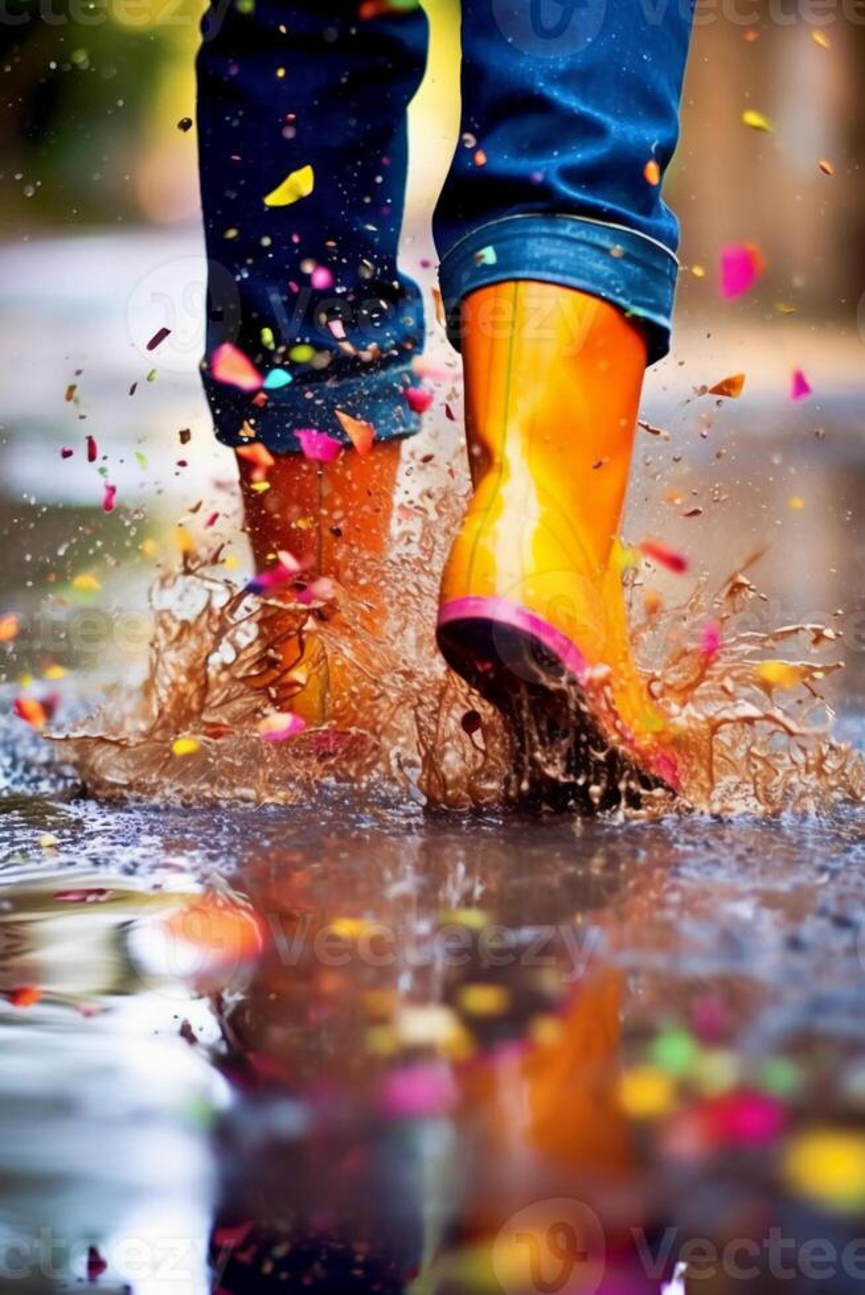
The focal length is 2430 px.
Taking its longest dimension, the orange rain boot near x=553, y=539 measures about 0.3 m.
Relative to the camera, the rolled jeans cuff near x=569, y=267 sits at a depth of 1.4 m.
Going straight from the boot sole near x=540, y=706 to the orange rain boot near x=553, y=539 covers 0.1 m.
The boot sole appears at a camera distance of 1.4 m.
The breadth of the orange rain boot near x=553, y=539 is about 0.1 m.
